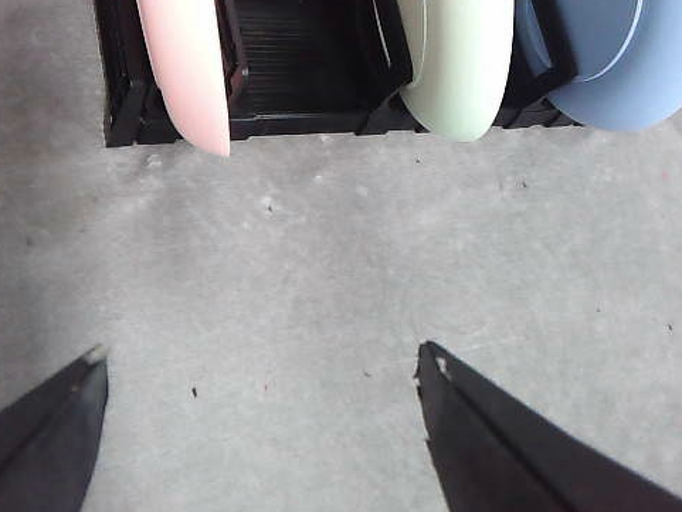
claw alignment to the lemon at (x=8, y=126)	Not in the image
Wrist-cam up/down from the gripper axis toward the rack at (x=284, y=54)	Up
